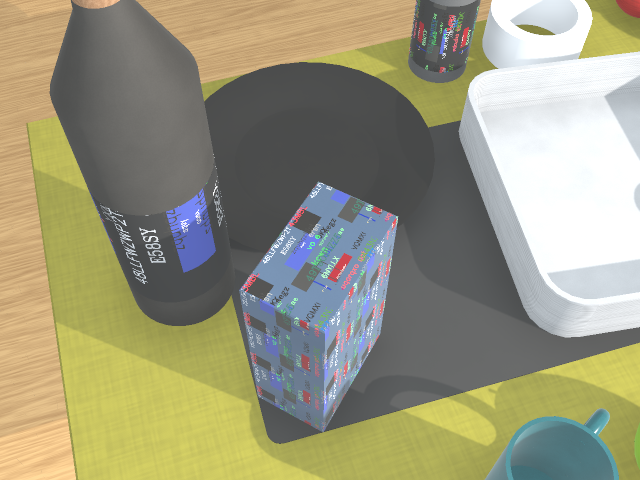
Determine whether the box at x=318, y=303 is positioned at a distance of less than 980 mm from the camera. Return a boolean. True
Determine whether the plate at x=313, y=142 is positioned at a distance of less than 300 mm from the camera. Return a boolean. False
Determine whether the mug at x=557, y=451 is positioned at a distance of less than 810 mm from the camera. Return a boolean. True
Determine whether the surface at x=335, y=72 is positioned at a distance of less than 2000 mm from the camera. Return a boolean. True
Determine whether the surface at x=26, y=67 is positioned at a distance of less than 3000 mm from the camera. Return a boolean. True
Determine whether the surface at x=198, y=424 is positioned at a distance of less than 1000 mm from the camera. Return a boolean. True
